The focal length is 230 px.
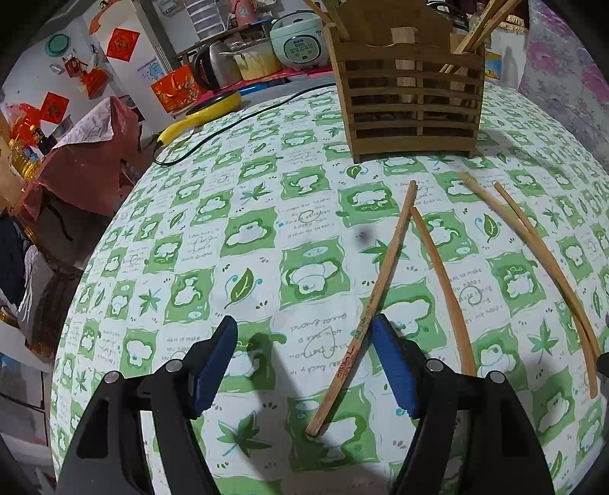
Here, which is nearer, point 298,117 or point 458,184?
point 458,184

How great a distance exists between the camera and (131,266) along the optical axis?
0.195 m

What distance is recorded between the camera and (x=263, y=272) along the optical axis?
15.6cm

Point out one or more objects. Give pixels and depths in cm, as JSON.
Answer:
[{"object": "printed chopstick", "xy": [370, 309], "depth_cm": 12.5}, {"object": "slatted wooden holder", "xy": [412, 102], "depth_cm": 15.9}, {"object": "green-patterned tablecloth", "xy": [228, 236], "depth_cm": 18.4}]

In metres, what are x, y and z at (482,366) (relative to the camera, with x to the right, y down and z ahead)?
(0.096, 0.058, 0.090)

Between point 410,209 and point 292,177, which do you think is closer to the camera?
point 410,209

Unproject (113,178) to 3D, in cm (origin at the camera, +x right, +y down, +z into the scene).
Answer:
(-129.2, -54.6, 109.9)

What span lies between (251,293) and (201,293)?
0.041m

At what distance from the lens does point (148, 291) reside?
169mm

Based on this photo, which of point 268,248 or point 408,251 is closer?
point 408,251

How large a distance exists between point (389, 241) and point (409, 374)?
9.8cm

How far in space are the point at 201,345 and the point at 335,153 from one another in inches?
8.56

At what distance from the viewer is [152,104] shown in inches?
61.68

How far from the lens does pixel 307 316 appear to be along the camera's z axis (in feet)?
0.432

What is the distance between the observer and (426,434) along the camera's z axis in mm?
44

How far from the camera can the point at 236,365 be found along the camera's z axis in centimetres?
12.1

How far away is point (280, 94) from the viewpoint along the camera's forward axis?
475 mm

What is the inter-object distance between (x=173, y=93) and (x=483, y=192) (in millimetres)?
2026
